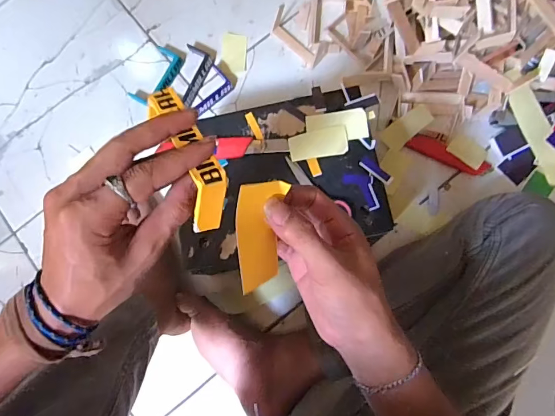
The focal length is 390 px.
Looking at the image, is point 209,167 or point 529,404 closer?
point 209,167

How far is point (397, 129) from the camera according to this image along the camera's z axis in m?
0.64

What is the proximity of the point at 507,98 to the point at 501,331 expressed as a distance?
35.4cm

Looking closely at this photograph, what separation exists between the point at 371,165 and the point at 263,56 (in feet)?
1.03

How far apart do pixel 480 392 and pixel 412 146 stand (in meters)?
0.37

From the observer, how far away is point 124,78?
70.6cm

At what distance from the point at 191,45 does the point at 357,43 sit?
28.9cm

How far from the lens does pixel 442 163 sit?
64.2 cm

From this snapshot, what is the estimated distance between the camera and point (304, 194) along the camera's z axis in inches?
11.46

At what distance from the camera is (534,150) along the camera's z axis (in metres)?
0.62

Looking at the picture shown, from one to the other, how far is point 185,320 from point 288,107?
0.34m

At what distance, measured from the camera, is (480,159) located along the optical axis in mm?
626

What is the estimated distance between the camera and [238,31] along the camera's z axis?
70.3 centimetres

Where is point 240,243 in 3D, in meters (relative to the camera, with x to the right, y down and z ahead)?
(-0.025, 0.024, 0.264)

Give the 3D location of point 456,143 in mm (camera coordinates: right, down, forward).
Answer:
(290, -105, 635)

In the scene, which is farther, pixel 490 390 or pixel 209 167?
pixel 490 390

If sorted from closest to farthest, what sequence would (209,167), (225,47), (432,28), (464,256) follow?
(209,167) < (464,256) < (432,28) < (225,47)

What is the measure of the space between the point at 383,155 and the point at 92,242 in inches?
20.45

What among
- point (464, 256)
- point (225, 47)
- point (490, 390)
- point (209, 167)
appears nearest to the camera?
point (209, 167)

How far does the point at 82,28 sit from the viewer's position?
2.383ft

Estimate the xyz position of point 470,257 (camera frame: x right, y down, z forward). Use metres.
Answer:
(0.250, 0.064, 0.507)

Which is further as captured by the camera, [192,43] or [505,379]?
[192,43]

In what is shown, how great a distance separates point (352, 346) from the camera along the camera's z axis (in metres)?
0.30
